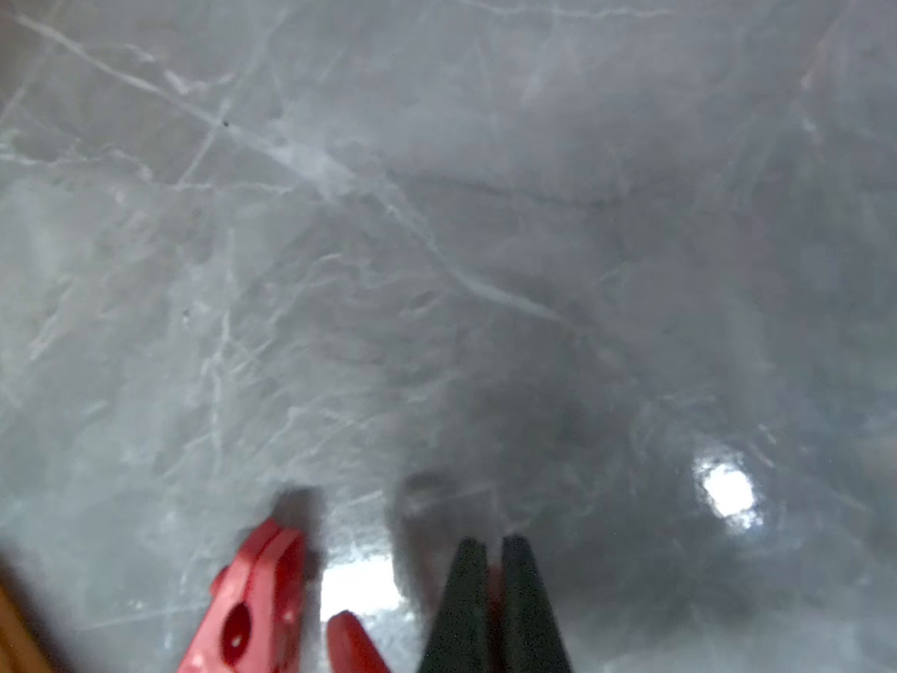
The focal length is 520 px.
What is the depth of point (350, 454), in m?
0.107
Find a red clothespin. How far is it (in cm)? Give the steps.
Position in the image: (238, 660)
Endpoints: (198, 628), (298, 670)
Size in the image = √((298 - 198)² + (670 - 628)²) = 108 px
Actual size ≈ 2.2 cm
Depth = focal length · actual size / size in the image = 520 · 2.2 / 108 = 10.6 cm
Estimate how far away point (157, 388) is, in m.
0.109
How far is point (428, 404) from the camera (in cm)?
10.5
